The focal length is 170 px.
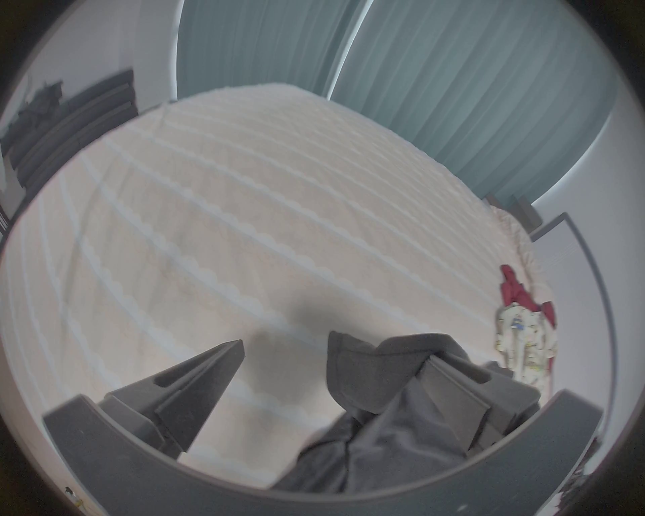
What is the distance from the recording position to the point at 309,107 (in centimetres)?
54.6

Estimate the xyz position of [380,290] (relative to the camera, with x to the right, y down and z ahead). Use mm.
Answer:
(81, 44, 231)

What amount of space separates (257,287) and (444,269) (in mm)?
345

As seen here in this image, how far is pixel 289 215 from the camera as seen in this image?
0.792 feet

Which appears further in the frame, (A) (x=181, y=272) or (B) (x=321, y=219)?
(B) (x=321, y=219)

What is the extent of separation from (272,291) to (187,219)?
14.6 centimetres

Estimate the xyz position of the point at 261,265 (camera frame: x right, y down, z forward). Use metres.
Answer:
(-0.069, 0.009, 0.193)

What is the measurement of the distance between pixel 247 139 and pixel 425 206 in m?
0.459

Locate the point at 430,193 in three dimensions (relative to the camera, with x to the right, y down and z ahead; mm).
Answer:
(341, -200, 472)

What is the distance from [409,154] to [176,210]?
0.796m

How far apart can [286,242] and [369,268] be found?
0.119 m

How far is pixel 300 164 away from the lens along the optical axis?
0.315 meters

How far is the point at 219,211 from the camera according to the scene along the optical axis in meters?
0.207

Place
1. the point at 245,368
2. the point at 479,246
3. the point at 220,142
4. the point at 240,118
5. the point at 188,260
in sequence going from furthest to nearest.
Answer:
the point at 479,246, the point at 240,118, the point at 220,142, the point at 188,260, the point at 245,368

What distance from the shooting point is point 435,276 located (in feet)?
0.938

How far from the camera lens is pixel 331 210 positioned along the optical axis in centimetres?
27.4

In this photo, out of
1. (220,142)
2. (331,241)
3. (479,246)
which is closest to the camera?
(331,241)

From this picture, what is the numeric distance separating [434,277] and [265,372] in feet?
1.002

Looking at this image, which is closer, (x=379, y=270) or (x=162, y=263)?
(x=162, y=263)

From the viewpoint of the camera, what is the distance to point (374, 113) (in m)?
0.925

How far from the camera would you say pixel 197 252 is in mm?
173

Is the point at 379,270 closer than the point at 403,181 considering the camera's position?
Yes

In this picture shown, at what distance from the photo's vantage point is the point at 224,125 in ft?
1.051
